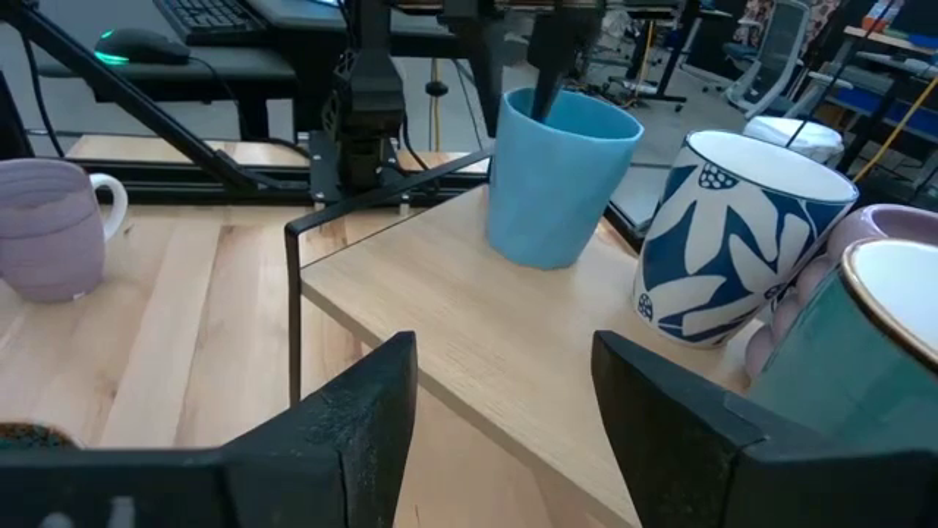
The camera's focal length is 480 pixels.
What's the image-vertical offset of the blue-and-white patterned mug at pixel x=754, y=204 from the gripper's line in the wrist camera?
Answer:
Up: 0.005 metres
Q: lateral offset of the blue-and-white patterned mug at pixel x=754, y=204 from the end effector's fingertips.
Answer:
Right: 0.125 metres
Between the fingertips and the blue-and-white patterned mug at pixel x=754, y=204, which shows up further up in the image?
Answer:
The blue-and-white patterned mug at pixel x=754, y=204
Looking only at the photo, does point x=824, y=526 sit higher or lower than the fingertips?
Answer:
Lower
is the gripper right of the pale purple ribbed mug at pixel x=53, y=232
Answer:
Yep
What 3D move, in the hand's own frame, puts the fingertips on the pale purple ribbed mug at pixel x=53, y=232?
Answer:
Left: 0.334 metres / down: 0.048 metres / forward: 0.258 metres
